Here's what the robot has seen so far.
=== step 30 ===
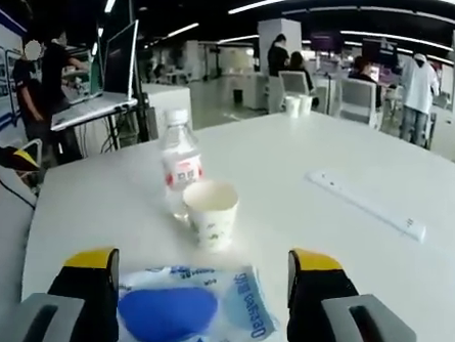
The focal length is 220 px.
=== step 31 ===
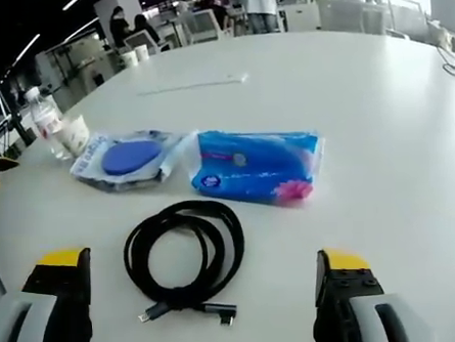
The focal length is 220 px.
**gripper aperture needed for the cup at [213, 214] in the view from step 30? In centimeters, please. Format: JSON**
{"estimate_cm": 6.4}

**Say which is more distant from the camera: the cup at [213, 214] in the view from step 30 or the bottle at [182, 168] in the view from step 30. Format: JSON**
{"estimate": "bottle"}

